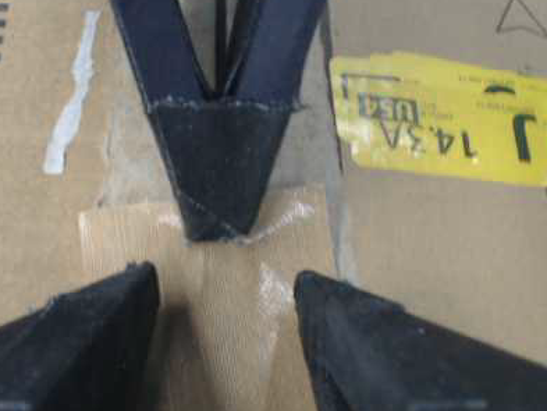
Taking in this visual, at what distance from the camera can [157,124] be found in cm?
15.7

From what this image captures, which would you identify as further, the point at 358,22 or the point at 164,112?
the point at 358,22

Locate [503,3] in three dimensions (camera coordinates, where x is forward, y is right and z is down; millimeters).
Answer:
(234, 58, -51)

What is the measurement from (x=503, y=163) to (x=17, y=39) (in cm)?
11.2

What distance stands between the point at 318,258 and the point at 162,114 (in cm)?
4.3

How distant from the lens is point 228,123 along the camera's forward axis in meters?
0.155

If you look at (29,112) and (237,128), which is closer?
(237,128)

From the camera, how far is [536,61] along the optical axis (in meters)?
0.225

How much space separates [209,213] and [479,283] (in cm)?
6.0

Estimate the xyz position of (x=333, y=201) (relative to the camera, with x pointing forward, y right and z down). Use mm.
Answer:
(191, 13, -1)

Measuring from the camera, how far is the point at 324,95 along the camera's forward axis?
0.206m

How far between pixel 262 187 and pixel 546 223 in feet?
0.231

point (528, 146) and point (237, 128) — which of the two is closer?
point (237, 128)

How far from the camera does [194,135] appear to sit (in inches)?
6.17

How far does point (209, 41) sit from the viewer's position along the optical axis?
209 millimetres

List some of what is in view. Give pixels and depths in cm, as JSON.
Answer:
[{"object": "square tan tape", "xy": [210, 388], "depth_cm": 15.8}, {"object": "yellow sticker", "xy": [458, 123], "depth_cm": 20.9}]

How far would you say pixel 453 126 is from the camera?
0.209 meters

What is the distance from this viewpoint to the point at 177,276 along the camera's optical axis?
170mm
